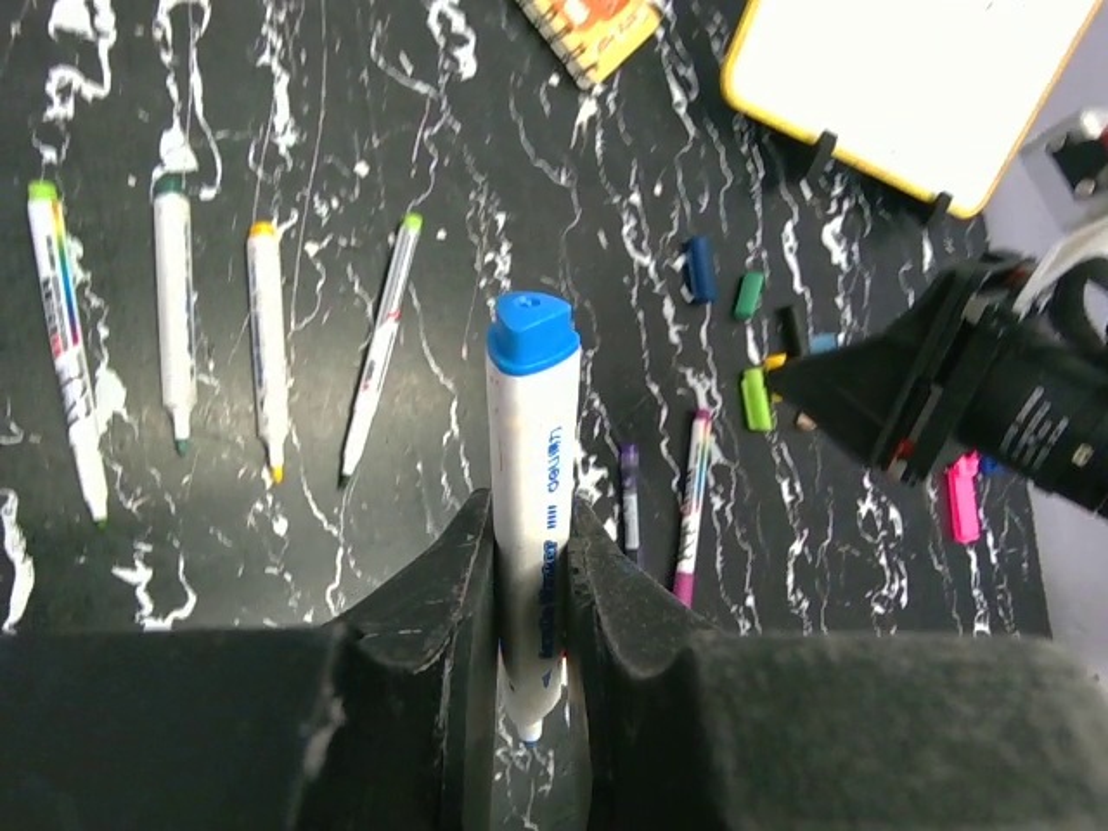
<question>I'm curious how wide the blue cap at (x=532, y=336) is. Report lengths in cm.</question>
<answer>1.2 cm</answer>
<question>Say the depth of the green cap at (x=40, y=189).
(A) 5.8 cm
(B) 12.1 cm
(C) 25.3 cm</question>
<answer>C</answer>
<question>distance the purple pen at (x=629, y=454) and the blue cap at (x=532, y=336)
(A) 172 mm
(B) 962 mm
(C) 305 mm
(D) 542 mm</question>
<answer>C</answer>
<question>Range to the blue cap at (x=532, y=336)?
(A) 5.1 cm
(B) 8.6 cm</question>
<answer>B</answer>
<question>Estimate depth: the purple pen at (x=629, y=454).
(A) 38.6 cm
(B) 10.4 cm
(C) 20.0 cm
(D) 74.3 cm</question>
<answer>A</answer>
